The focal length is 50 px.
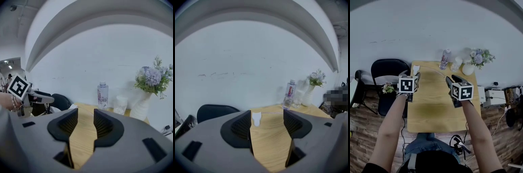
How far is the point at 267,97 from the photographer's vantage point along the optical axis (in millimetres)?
371

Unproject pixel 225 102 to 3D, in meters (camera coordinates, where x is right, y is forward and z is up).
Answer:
(-0.253, 0.318, -0.113)

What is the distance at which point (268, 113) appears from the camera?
31.7 centimetres

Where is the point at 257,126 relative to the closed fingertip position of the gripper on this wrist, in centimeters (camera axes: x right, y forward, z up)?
(-4.1, 12.5, -16.3)

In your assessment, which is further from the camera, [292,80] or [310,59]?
[310,59]

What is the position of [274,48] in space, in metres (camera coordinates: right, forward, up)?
(0.075, 0.268, 0.236)

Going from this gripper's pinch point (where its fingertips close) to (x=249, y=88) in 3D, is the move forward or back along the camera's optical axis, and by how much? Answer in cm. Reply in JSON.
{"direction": "forward", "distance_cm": 21.4}

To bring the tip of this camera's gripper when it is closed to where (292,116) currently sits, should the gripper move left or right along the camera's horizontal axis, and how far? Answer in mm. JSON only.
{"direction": "right", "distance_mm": 23}

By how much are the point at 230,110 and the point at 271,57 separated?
423mm

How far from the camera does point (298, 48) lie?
288 mm

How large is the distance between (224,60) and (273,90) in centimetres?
36.8

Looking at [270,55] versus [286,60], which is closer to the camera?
[270,55]

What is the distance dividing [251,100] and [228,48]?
362 millimetres

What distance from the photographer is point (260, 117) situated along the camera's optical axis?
28.5 cm

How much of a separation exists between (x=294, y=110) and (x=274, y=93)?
0.213m

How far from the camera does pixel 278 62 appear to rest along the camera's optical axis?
0.304 metres

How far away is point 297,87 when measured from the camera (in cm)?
41.2

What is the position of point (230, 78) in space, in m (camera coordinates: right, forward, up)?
(-0.186, 0.280, 0.044)

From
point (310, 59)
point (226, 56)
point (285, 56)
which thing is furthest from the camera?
point (310, 59)

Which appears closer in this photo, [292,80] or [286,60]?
[292,80]

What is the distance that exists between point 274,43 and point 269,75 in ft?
0.694

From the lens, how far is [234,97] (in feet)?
1.051

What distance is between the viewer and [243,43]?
0.228 m

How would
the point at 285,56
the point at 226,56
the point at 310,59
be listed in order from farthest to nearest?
the point at 310,59, the point at 285,56, the point at 226,56

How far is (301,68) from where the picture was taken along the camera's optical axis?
0.355m

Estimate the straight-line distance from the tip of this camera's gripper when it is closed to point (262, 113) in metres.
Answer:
0.250

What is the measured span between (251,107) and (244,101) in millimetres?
74
